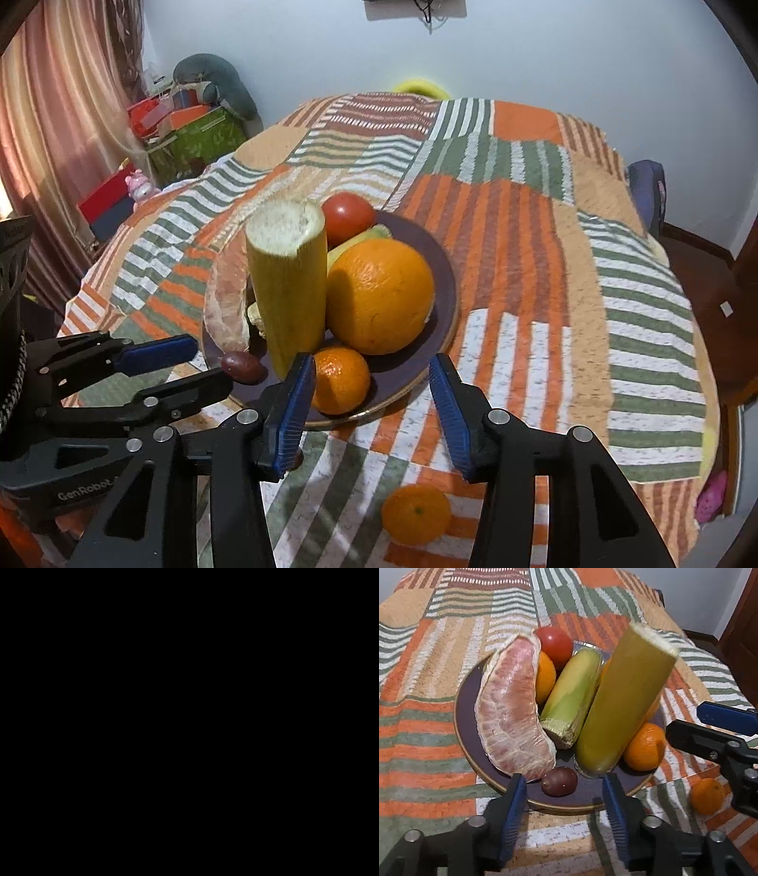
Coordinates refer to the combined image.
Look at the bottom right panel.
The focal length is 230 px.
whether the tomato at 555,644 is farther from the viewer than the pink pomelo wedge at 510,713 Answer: yep
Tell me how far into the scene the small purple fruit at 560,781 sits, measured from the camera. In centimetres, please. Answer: 14.6
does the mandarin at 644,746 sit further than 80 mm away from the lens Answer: yep
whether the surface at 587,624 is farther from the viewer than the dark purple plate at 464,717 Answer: yep
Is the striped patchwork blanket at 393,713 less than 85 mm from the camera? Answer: nope
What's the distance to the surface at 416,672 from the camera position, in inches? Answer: 7.9
